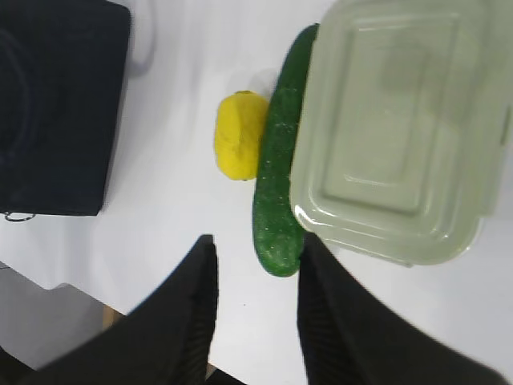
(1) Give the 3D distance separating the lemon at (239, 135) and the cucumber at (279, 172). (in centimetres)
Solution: 4.2 cm
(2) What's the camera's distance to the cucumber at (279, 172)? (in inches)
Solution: 10.6 in
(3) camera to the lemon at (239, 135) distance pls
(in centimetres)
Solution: 28.5 cm
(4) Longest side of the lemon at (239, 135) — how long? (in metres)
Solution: 0.068 m
